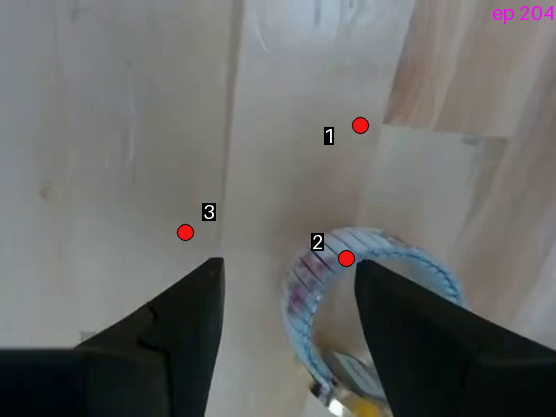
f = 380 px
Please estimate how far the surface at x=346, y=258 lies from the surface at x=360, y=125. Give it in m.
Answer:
0.038 meters
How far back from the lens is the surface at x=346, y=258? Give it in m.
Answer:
0.108 meters
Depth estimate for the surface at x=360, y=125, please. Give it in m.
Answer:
0.109 meters
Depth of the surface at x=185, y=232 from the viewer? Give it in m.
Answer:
0.112 meters
